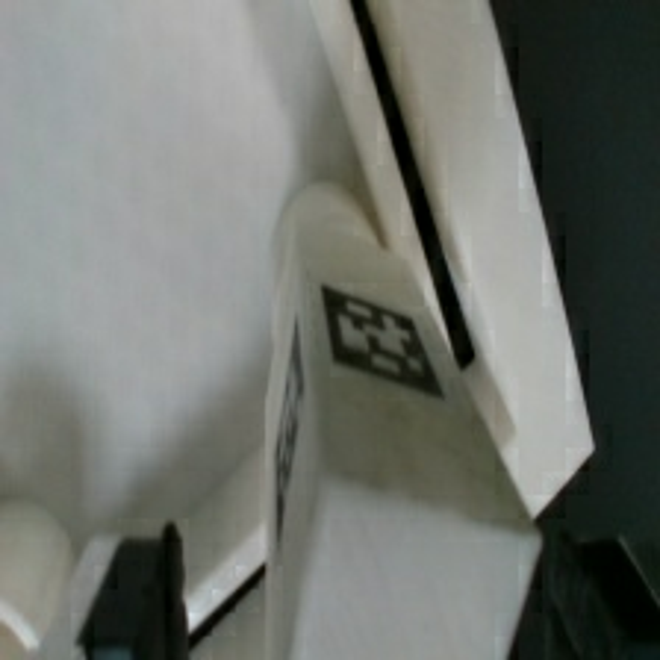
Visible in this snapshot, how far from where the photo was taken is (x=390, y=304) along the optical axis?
0.095 meters

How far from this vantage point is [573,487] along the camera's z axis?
18.4 centimetres

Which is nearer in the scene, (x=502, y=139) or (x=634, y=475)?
(x=502, y=139)

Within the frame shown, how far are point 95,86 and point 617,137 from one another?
15.9 cm

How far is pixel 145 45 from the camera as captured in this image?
12.4cm

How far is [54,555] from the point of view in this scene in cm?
15.1

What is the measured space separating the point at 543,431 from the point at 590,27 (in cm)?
7.2

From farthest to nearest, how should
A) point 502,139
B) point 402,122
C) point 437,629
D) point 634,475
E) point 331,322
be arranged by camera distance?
point 634,475, point 402,122, point 502,139, point 331,322, point 437,629

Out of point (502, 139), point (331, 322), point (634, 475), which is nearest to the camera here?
point (331, 322)

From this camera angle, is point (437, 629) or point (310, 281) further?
point (310, 281)

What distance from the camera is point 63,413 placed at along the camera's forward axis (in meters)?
0.143

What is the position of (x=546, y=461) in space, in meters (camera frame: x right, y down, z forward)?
(0.064, 0.023, 0.141)

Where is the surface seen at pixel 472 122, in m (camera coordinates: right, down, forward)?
(0.034, -0.028, 0.114)

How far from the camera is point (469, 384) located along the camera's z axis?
157 millimetres

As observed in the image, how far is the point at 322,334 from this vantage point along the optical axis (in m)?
0.083

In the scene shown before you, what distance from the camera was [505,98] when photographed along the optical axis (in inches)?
4.46

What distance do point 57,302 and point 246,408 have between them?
0.187ft

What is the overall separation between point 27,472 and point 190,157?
0.253ft

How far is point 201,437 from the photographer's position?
0.151m

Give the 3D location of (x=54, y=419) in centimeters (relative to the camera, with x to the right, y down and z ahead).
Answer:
(-8.6, 1.6, 14.3)

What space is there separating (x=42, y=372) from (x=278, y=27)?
0.090 meters

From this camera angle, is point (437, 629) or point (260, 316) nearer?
point (437, 629)

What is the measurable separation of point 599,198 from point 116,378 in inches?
6.31
